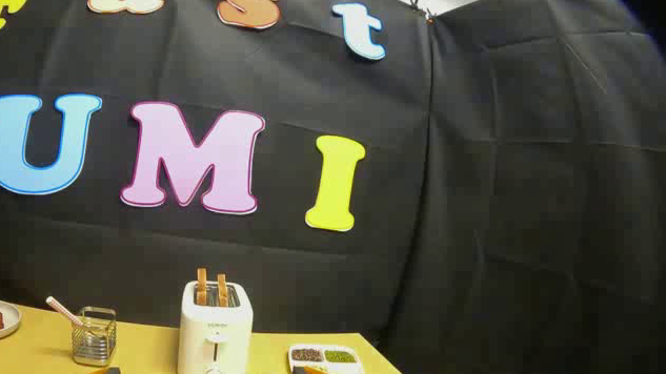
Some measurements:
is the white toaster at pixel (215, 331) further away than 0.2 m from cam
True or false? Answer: True.
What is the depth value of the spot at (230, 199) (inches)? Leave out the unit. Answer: 33.1
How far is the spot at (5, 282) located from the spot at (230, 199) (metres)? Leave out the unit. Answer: 0.677
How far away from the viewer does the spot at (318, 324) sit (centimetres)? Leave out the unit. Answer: 92.4
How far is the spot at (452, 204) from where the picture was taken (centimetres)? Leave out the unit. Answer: 107.6
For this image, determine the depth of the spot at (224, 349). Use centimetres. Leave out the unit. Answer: 46.3
